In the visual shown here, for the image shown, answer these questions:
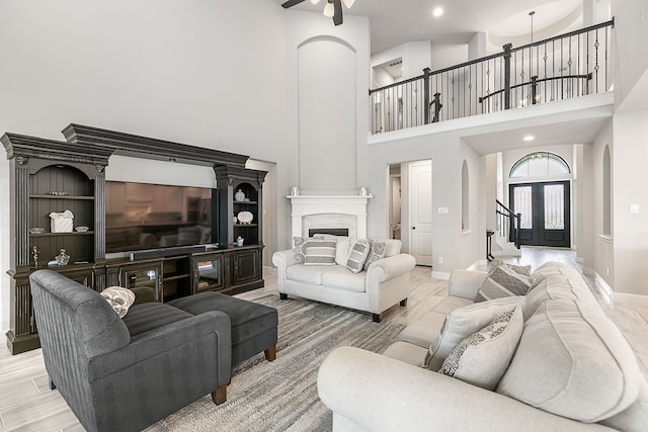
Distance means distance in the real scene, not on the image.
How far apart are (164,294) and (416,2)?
22.7ft

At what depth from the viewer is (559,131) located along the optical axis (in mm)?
4906

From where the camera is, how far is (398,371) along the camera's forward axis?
108 centimetres

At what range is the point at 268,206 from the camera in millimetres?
6469

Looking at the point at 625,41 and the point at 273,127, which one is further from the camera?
the point at 273,127

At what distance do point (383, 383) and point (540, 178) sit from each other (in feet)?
38.7

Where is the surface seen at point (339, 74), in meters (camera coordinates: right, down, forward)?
(0.34, -3.03, 6.55)

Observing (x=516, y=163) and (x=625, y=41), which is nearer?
(x=625, y=41)

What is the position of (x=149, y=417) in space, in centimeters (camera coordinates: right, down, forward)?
(-92, 107, 162)

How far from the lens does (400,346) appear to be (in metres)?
1.81

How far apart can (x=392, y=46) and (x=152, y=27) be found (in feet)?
18.3

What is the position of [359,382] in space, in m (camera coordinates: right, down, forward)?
(0.13, 0.60, 1.10)

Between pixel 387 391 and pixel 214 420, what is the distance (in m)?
1.33

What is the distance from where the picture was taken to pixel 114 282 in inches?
132

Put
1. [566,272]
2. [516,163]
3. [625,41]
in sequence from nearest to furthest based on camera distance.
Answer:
[566,272] → [625,41] → [516,163]

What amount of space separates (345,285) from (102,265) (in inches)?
104

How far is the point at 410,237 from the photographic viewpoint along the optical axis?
23.3ft

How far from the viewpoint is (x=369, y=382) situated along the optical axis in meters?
1.08

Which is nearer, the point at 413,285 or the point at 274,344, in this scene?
the point at 274,344

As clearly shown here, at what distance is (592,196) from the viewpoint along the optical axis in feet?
18.9

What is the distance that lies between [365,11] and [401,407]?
724 centimetres

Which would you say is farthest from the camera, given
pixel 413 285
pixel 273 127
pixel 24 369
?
pixel 273 127

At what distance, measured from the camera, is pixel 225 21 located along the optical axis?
5.16m
